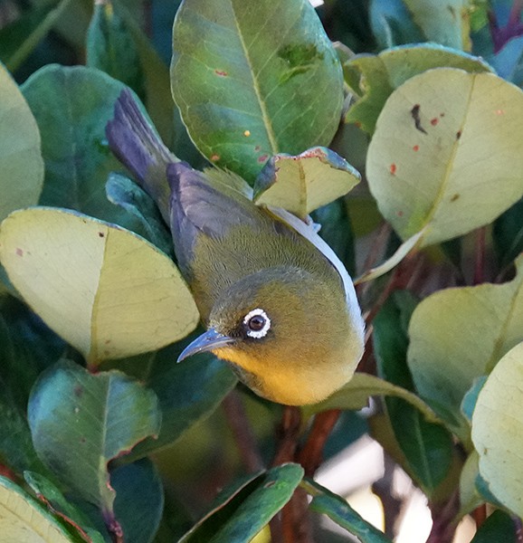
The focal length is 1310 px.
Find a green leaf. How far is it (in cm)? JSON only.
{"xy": [400, 413], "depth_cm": 27.9}
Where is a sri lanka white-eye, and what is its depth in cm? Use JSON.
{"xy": [248, 273], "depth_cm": 33.6}
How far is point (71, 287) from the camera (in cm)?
24.0
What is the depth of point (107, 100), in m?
0.271
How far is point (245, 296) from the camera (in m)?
0.318
